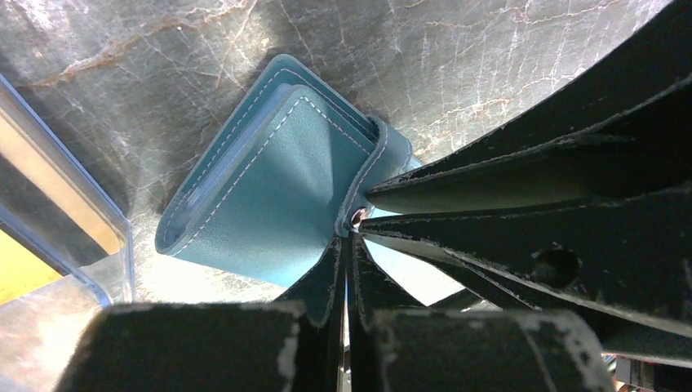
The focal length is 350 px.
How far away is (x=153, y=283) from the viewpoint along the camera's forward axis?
0.458 feet

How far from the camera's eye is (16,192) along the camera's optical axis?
8.9cm

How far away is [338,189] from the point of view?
134 mm

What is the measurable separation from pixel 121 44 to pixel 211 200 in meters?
0.049

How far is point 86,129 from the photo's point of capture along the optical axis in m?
0.099

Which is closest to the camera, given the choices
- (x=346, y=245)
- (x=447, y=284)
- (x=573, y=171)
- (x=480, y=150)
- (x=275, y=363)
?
(x=275, y=363)

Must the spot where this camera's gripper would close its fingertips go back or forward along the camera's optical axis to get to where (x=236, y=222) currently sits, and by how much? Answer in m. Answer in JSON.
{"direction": "back", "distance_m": 0.027}

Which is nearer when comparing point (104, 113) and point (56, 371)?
point (104, 113)

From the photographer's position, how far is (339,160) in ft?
0.418

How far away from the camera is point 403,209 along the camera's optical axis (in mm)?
128

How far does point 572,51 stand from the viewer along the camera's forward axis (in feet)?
0.572

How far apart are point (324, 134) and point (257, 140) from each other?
0.073 feet

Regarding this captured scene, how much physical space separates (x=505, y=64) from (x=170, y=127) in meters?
0.140

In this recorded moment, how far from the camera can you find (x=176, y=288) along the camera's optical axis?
0.146 meters

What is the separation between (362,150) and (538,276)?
0.075 metres

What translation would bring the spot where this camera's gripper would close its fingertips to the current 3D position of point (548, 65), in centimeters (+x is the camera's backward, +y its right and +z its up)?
(-2.3, 9.9, 8.3)

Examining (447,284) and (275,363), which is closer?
(275,363)

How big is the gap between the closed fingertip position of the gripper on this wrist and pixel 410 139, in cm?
5.4

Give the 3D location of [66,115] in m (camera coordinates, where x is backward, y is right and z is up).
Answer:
(-0.095, -0.078, 0.022)

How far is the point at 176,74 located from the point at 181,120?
1.4 centimetres

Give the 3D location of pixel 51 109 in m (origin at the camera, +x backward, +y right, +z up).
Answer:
(-0.093, -0.080, 0.024)

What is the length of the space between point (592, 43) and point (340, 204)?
0.156 metres

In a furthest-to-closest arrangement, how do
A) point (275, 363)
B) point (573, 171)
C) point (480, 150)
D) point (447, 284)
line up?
point (447, 284) → point (480, 150) → point (573, 171) → point (275, 363)

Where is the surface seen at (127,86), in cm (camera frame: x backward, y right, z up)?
(-9.8, -6.3, 3.1)

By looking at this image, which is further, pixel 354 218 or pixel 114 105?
pixel 354 218

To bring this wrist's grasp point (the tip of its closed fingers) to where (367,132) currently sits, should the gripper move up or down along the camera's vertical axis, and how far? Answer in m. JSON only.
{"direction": "up", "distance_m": 0.043}

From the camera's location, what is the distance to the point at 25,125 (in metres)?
0.084
